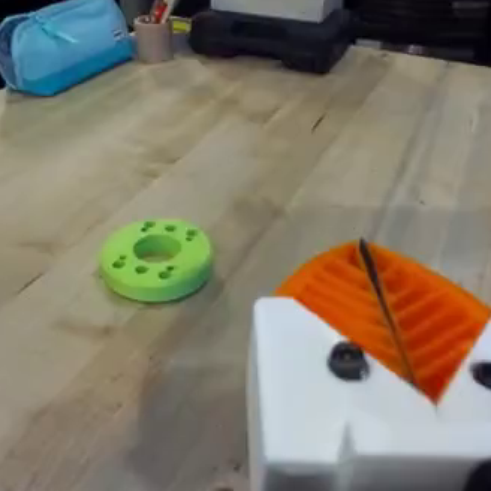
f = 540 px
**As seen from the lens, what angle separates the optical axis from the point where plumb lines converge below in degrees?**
53 deg

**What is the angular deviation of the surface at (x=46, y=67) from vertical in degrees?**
12 deg

